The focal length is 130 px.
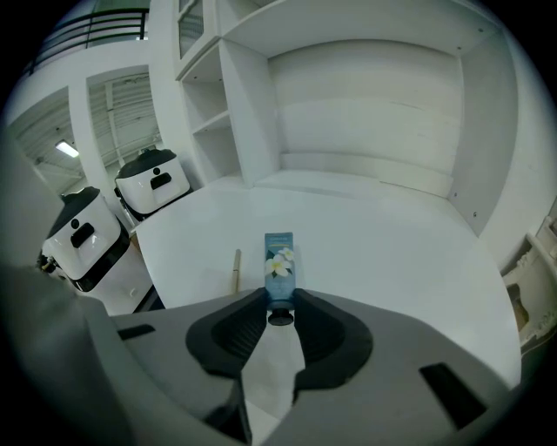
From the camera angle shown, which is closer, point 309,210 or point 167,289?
point 167,289

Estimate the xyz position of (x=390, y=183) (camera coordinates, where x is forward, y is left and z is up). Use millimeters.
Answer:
(371, -389, 140)

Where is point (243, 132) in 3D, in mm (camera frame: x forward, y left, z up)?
(359, 114, 285)

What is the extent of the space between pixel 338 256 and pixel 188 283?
219mm

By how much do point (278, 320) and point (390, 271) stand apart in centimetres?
15.5

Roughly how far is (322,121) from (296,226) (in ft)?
1.407

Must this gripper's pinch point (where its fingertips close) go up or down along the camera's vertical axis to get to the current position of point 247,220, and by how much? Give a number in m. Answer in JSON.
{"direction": "up", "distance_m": 0.058}

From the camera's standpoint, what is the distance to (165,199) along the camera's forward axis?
81.5 cm

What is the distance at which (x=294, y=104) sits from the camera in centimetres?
40.7

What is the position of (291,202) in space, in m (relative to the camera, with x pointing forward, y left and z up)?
(0.317, -0.028, 0.051)

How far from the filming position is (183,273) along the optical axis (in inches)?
6.88

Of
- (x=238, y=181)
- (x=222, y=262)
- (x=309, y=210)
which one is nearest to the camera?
(x=222, y=262)

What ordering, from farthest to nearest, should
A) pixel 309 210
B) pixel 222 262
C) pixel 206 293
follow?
pixel 309 210, pixel 222 262, pixel 206 293

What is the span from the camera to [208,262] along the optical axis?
18.9 centimetres

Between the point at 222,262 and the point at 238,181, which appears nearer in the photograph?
the point at 222,262

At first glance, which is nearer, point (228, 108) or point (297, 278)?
point (297, 278)

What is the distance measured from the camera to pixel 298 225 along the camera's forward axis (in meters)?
0.242

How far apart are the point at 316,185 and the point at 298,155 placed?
209 millimetres

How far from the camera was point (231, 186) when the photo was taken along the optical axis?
479 millimetres

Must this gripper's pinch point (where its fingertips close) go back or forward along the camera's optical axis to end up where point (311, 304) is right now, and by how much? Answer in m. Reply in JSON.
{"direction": "back", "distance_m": 0.026}

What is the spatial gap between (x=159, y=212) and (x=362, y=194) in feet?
2.268

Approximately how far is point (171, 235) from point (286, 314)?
319 millimetres

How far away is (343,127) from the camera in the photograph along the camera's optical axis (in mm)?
375

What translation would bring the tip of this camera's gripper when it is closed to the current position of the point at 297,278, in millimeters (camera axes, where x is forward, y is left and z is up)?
(49, -29, -15)

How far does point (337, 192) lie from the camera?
0.330 metres

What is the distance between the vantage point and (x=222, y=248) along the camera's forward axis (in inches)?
8.39

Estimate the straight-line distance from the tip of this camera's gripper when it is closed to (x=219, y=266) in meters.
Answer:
0.112
